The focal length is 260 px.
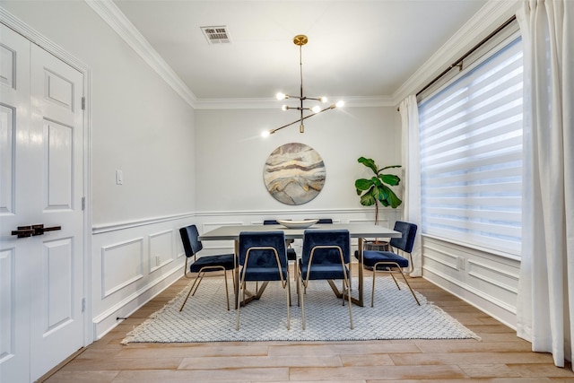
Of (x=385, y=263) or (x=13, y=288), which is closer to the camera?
(x=13, y=288)

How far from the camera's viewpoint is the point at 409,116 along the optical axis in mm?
3732

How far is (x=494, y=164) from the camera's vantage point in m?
2.40

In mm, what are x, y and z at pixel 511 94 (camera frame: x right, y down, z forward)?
(1903, -820, 2229)

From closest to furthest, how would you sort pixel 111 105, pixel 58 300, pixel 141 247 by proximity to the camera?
pixel 58 300, pixel 111 105, pixel 141 247

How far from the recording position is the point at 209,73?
3.50m

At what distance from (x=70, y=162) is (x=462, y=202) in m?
3.57

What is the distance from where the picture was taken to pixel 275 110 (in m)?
4.45

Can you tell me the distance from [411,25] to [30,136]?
3.20 meters

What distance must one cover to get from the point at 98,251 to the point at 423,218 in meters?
3.70

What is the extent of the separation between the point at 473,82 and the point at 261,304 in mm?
3139

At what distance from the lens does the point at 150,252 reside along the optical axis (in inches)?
115

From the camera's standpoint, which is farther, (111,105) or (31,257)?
(111,105)

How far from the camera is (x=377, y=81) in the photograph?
3.82m

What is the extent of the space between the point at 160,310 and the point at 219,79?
2.95 meters

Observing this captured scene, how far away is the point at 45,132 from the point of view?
168 cm

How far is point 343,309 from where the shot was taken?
2.58 metres

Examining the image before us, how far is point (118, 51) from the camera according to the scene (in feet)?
7.96

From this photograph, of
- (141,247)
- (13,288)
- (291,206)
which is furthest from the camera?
(291,206)

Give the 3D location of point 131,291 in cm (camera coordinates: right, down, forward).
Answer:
(-152, 98, 256)

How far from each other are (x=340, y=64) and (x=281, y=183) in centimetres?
199

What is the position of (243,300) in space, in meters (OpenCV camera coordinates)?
(-0.44, 1.11, 2.66)

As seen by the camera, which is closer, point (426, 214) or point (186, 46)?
point (186, 46)
